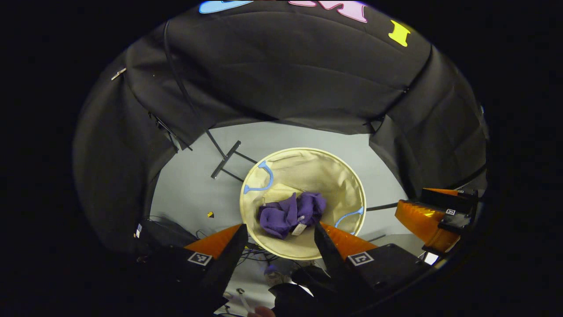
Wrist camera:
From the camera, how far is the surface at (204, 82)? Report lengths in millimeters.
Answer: Roughly 565mm.
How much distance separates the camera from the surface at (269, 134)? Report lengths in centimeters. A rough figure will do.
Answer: Roughly 97cm.
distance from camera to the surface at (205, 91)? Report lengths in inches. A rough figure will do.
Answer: 24in or so.
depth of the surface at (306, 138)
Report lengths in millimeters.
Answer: 977mm from the camera.
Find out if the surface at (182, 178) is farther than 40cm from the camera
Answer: yep
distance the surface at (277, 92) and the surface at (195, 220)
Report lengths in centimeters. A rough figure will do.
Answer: They're about 101cm apart.
